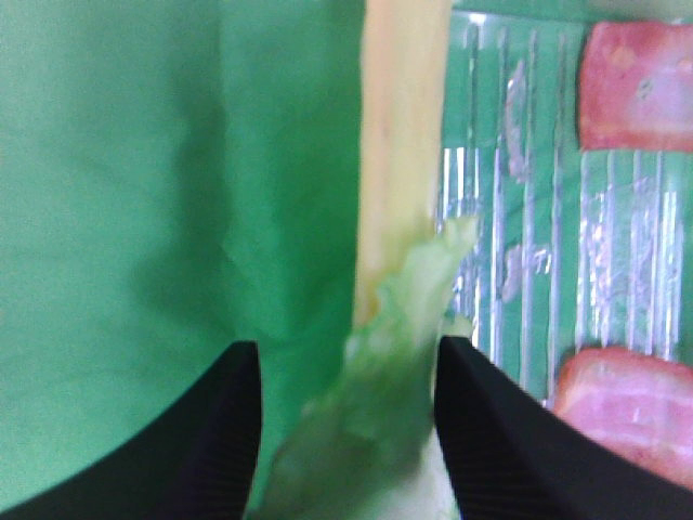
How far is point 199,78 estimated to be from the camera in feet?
0.51

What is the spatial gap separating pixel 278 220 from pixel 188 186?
0.091ft

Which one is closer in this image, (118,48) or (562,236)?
(118,48)

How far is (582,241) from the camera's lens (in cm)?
19.0

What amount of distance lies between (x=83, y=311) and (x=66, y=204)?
0.03 meters

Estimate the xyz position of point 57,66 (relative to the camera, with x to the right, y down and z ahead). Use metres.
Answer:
(-0.077, -0.045, 0.145)

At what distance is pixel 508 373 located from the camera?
187 millimetres

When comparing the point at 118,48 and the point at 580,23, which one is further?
the point at 580,23

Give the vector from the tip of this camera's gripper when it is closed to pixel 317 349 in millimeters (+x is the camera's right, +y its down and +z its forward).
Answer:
(-8, 4, 48)

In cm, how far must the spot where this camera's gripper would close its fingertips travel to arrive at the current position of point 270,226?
5.8

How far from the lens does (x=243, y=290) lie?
162 mm

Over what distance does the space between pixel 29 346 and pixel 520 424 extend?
0.430 feet

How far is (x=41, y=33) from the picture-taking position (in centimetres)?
14.3

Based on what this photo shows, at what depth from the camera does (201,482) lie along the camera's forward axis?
0.251 feet

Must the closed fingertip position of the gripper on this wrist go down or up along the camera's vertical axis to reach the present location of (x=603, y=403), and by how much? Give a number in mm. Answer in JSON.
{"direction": "down", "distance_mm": 28}

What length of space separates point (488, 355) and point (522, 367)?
0.55 inches

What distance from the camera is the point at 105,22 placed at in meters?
0.15

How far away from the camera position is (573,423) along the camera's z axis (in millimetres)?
188

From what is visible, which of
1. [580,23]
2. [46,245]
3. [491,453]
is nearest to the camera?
[491,453]

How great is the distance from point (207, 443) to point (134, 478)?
12mm

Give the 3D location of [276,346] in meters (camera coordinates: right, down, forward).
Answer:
(-0.021, 0.034, 0.166)

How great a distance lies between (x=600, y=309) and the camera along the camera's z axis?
194 mm

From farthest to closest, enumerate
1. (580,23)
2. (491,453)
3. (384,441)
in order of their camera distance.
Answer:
(580,23) → (384,441) → (491,453)

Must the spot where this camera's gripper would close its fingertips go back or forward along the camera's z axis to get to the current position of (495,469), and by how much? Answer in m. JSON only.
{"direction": "back", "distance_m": 0.038}

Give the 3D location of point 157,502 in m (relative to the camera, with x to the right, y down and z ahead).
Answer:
(-0.022, 0.031, 0.063)

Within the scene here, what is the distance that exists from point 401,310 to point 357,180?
0.06 m

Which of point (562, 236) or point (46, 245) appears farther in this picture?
point (562, 236)
